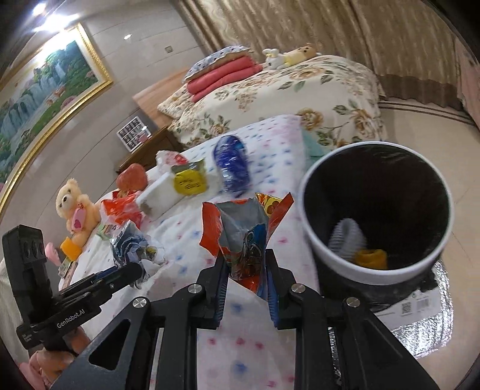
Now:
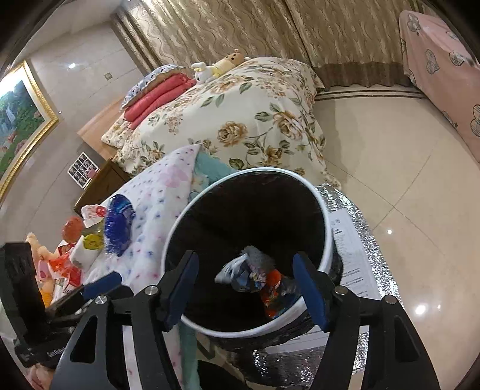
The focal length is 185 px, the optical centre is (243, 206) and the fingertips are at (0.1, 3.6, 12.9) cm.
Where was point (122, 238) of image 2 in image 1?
[246, 176]
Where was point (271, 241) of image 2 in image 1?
[363, 220]
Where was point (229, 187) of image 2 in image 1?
[355, 154]
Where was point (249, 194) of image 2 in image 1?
[369, 165]
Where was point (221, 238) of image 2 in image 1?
[332, 203]
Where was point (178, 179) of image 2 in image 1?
[295, 139]
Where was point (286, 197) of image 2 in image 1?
[402, 174]
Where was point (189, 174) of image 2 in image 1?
[300, 138]
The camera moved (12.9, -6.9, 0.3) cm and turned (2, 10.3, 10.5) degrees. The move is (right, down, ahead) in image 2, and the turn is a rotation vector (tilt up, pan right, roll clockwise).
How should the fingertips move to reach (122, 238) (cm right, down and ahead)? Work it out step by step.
In image 1: (246, 176)
Lens distortion: too large to triangulate
Estimated depth ≈ 21.8 cm
Right of the camera ≈ -17.1 cm
Down from the camera ≈ 4.5 cm
Offset = (right, down, depth) - fingertips = (-17.1, 4.5, 21.8) - (0.1, 3.6, 12.9) = (-17.2, 0.9, 8.9) cm
Between the fingers? no
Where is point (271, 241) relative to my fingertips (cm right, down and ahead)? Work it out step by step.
In image 1: (363, 220)
Lens distortion: too large to triangulate
Estimated depth ≈ 31.5 cm
Right of the camera = (x - centre x) · depth / focal length = (271 - 243) · 31.5 / 185 = 4.8 cm
Down from the camera = (y - centre y) · depth / focal length = (241 - 206) · 31.5 / 185 = 6.0 cm
Offset = (right, down, depth) - fingertips = (4.8, 6.0, 31.5) - (0.1, 3.6, 12.9) = (4.7, 2.4, 18.6) cm
Between the fingers? no
